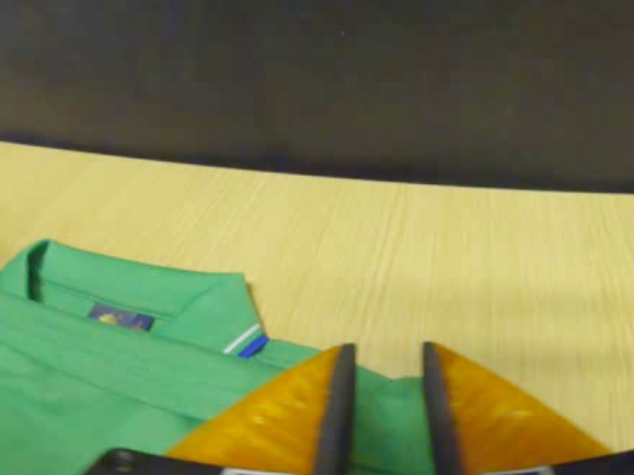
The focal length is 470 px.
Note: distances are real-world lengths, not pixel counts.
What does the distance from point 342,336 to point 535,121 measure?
6.74 inches

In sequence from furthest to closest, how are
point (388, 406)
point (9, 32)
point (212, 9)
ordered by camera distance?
1. point (9, 32)
2. point (212, 9)
3. point (388, 406)

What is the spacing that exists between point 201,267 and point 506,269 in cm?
16.2

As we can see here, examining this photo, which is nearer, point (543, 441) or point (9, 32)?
point (543, 441)

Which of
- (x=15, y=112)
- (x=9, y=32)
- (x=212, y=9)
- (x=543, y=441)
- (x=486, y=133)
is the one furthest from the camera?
(x=15, y=112)

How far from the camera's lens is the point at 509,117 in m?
0.239

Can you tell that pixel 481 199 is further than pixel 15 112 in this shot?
No

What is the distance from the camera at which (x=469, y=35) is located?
0.205 metres

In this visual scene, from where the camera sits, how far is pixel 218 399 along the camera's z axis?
0.574ft

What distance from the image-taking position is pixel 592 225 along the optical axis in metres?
0.232

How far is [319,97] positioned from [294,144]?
0.151ft

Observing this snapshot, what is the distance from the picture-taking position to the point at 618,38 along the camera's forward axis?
0.180m

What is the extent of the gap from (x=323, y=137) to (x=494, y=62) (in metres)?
0.119

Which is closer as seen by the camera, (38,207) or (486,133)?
(486,133)

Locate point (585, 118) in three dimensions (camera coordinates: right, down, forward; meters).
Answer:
(0.153, -0.072, 0.225)

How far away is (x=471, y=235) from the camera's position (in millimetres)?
244

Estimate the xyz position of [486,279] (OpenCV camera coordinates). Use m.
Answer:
(0.083, 0.026, 0.220)

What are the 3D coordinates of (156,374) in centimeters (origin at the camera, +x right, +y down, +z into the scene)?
(-6.9, 6.8, 18.2)

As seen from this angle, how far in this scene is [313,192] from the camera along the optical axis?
290 millimetres

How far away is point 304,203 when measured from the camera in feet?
0.926

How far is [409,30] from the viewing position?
21.2cm

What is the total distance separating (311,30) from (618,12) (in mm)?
166

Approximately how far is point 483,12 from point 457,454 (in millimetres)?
215
